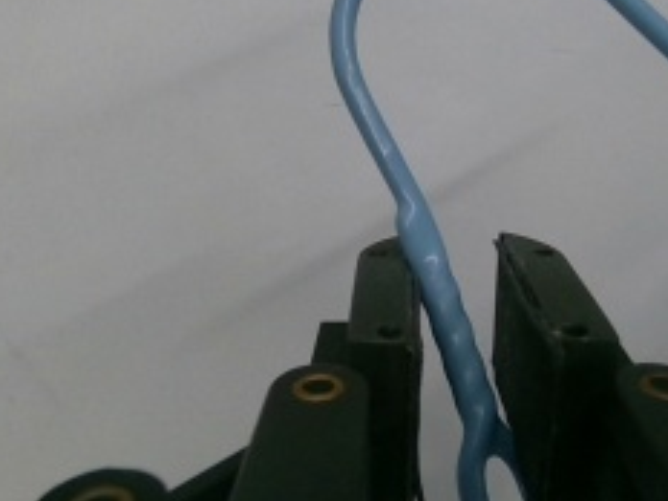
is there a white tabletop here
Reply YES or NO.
YES
